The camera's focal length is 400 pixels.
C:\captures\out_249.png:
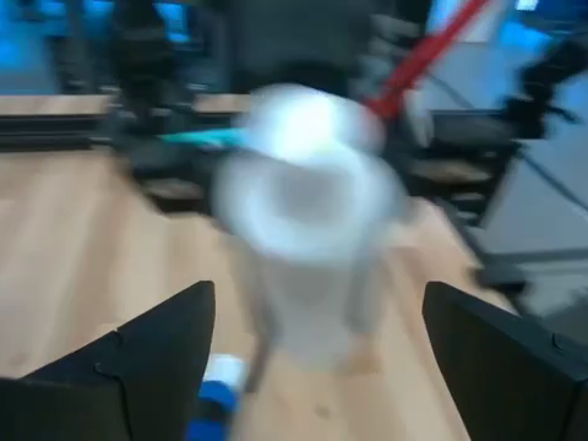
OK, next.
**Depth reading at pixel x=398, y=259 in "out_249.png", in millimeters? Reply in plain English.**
Somewhere near 414 millimetres.

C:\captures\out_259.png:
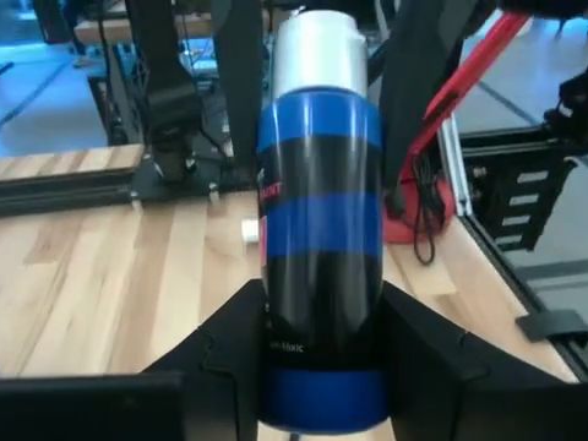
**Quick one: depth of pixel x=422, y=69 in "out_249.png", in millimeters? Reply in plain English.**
I'd estimate 476 millimetres.

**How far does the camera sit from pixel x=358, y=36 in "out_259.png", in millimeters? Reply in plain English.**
Close to 102 millimetres.

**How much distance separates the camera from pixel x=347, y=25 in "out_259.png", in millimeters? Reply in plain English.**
Close to 100 millimetres.

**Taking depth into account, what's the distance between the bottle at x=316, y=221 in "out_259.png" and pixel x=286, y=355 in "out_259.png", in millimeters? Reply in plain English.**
Roughly 29 millimetres.

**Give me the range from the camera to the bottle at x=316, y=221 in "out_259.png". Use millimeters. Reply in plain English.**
About 86 millimetres from the camera.

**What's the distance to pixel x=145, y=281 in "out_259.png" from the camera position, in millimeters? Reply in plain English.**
Somewhere near 433 millimetres.

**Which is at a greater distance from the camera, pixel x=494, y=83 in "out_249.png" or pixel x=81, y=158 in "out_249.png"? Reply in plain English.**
Pixel x=494, y=83 in "out_249.png", by depth.

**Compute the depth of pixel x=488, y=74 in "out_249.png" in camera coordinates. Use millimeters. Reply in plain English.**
That's 3498 millimetres.

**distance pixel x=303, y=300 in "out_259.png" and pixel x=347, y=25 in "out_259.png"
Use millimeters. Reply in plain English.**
69 millimetres

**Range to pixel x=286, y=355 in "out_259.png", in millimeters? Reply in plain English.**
Approximately 83 millimetres.

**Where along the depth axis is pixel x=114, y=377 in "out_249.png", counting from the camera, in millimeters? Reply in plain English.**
Pixel x=114, y=377 in "out_249.png" sits about 56 millimetres away.

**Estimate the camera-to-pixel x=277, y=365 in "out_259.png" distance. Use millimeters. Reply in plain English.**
Roughly 84 millimetres.

